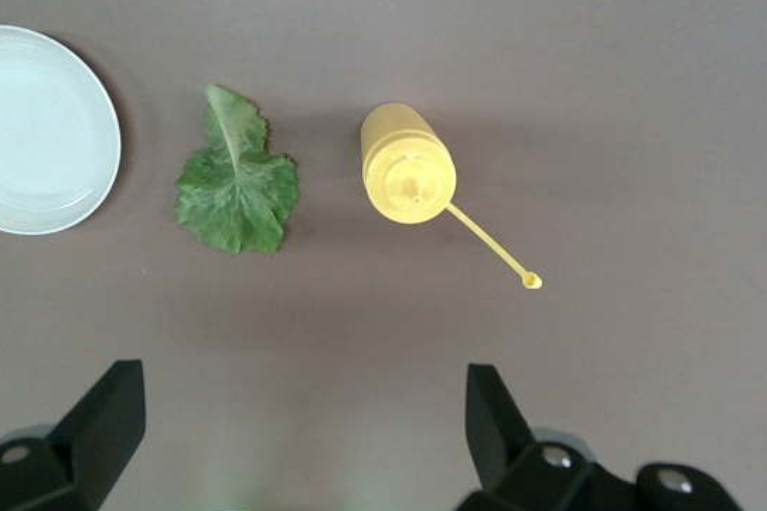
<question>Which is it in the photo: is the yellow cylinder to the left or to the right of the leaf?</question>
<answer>right</answer>
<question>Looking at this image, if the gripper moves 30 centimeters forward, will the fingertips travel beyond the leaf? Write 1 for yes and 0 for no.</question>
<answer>0</answer>
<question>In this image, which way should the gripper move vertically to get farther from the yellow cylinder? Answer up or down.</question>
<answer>down</answer>
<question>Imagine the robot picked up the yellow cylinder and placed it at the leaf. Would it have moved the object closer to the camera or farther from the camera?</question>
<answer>farther</answer>
